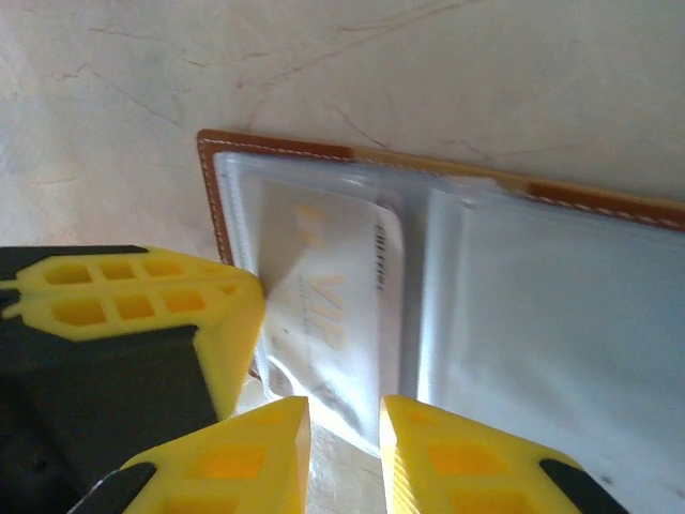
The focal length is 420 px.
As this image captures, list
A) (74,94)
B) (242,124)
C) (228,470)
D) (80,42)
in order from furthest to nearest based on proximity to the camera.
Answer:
(74,94) > (80,42) > (242,124) > (228,470)

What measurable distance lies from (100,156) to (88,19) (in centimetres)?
6.1

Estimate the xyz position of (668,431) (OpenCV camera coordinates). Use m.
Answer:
(0.061, 0.032, 0.077)

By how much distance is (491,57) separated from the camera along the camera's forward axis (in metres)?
0.08

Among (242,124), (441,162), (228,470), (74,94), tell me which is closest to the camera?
(228,470)

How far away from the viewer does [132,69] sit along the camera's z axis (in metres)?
0.15

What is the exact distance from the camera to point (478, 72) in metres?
0.08

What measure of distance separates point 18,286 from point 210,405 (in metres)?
0.05

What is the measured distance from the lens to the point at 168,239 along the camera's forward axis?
18.7 cm

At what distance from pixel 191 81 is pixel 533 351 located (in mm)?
123

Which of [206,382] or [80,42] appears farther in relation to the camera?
[80,42]

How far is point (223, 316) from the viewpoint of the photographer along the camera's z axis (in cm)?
10.8

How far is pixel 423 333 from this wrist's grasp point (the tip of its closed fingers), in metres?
0.03

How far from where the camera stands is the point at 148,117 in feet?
0.51

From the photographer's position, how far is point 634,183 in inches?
2.82

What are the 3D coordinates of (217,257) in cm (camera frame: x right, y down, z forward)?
(-4.8, 0.0, 16.8)

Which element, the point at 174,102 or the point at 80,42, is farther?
the point at 80,42

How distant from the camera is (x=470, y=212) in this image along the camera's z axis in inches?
3.32

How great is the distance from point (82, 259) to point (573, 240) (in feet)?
0.39

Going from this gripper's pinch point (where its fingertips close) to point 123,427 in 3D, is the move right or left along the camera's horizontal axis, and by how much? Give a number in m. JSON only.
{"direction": "left", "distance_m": 0.050}

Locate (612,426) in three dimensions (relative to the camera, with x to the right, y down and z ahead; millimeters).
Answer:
(55, 33, 83)

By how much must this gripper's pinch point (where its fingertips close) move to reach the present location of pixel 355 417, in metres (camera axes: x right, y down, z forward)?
(0.004, 0.014, 0.038)

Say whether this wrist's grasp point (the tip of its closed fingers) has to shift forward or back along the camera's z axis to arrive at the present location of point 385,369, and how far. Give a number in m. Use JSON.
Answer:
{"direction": "forward", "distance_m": 0.023}

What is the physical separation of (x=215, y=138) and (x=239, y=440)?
9.7cm

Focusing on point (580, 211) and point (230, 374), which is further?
point (230, 374)

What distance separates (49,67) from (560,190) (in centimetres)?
21.7

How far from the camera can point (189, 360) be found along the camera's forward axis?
98 millimetres
